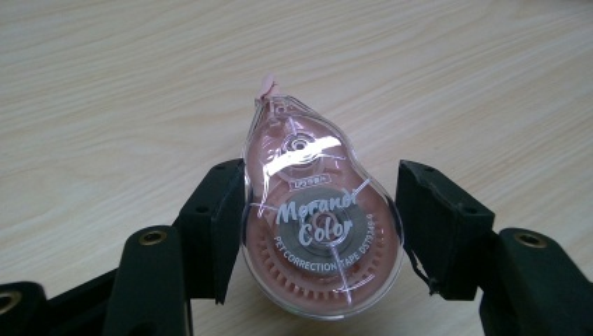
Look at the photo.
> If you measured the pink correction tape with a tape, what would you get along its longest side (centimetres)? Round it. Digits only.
6
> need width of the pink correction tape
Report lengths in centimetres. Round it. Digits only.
4
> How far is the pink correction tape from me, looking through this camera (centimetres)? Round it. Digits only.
8
